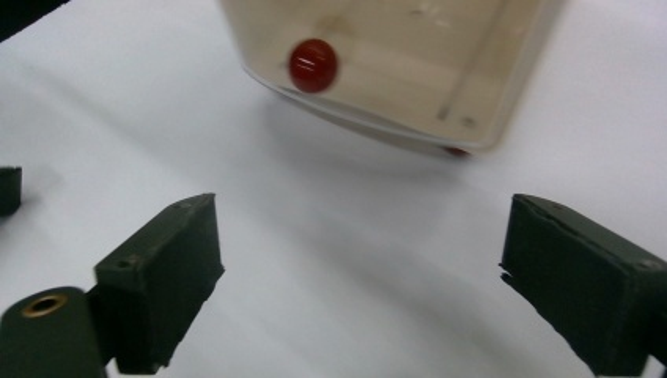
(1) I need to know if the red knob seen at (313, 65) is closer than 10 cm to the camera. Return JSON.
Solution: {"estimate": false}
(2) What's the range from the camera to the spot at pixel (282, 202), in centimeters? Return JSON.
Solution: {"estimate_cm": 15.3}
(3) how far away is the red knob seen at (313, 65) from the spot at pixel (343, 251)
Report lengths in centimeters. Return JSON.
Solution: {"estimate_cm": 7.8}
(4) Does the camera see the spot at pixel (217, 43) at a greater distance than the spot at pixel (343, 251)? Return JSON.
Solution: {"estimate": true}
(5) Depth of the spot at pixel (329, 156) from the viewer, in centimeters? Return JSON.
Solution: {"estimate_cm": 16.3}
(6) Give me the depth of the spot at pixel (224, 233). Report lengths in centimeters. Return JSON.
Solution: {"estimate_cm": 14.9}
